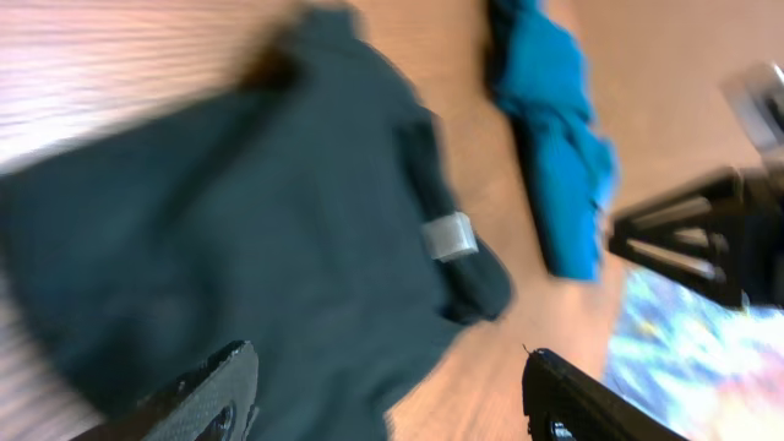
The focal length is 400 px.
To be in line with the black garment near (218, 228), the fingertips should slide 2.8 in left.
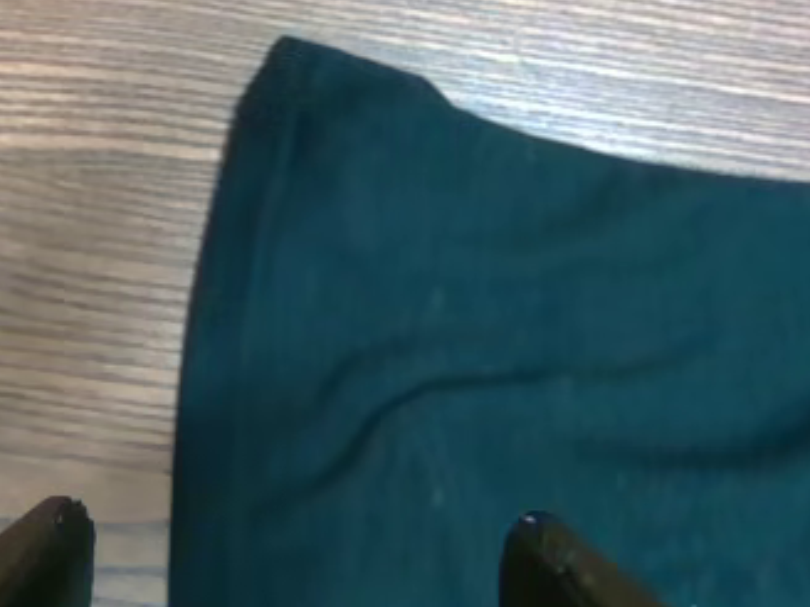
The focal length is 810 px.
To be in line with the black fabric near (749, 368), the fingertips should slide 5.1 in right.
